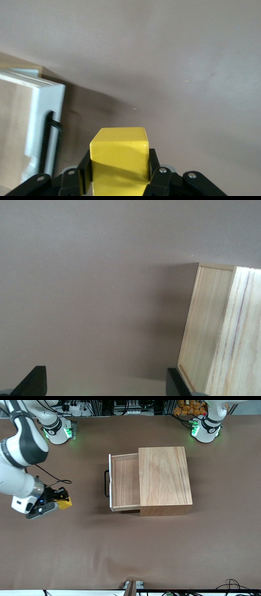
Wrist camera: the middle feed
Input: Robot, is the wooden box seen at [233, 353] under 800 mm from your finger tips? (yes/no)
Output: yes
